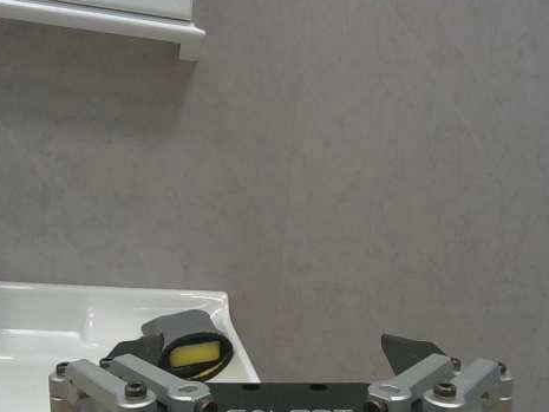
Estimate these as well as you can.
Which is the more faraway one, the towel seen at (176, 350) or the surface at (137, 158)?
the surface at (137, 158)
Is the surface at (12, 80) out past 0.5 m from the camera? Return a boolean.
true
